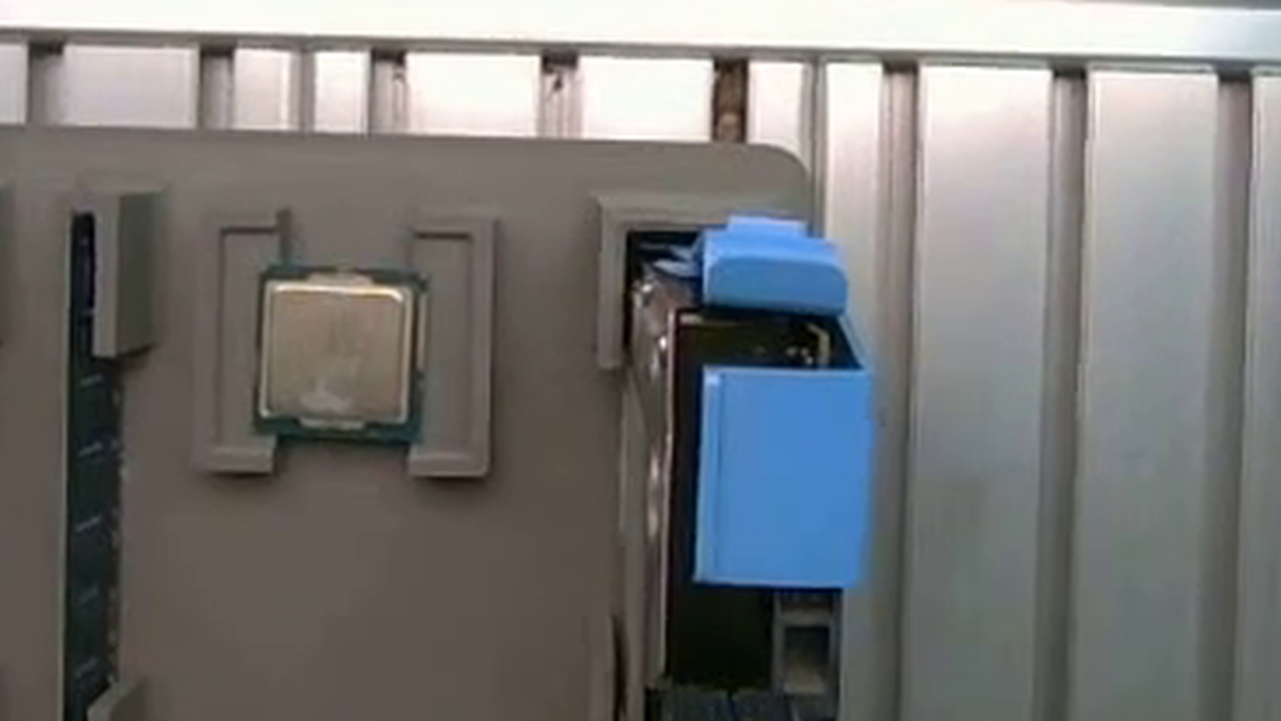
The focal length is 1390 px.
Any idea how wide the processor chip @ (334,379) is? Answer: The processor chip @ (334,379): about 3.4 cm.
